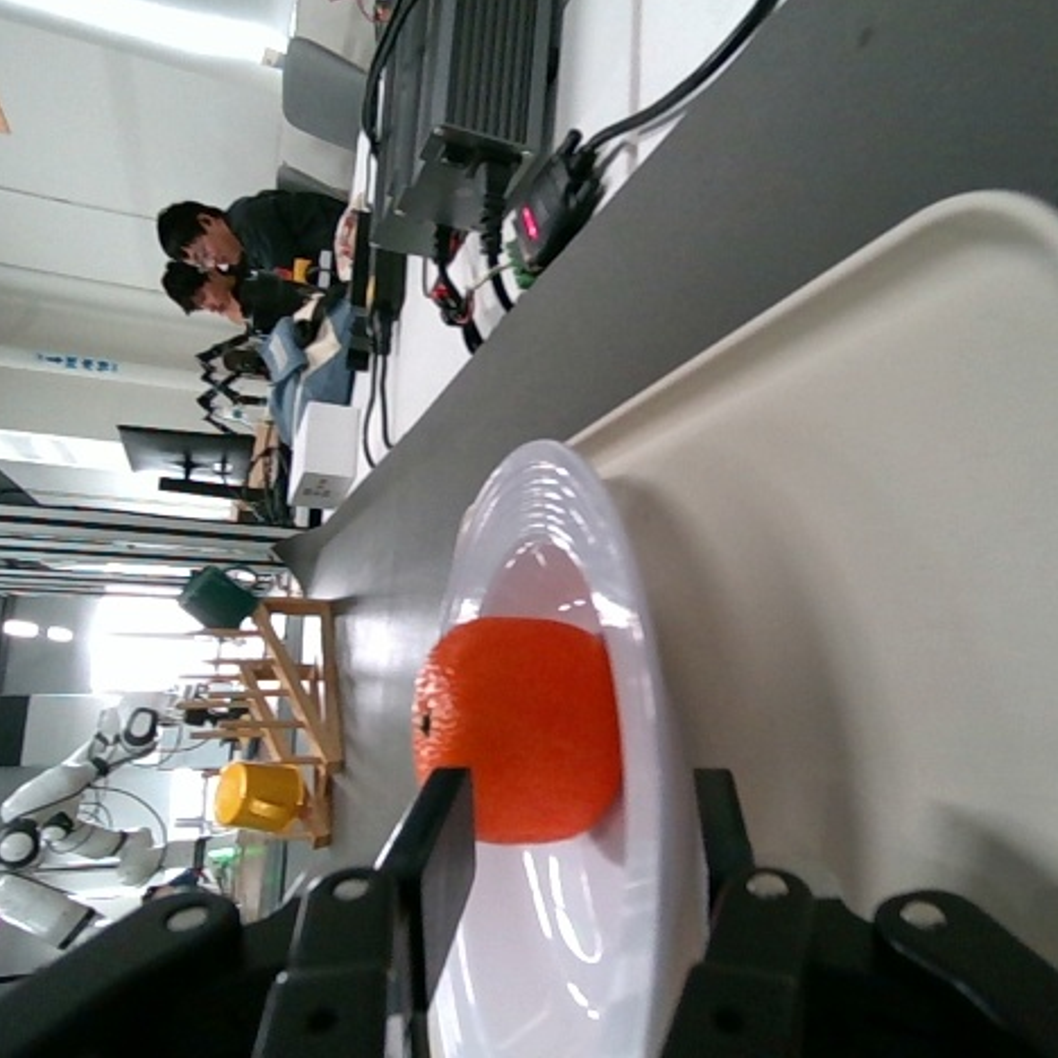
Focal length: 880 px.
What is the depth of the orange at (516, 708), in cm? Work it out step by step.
Actual size ≈ 6.1 cm
Edge pixels: (516, 618), (516, 842)
Size in pixels = 842 − 618 = 224 px
Depth = focal length × actual size ÷ size in pixels = 880 × 6.1 ÷ 224 = 24.0 cm
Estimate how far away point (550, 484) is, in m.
0.274
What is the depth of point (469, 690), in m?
0.230
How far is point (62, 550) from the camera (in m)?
1.866
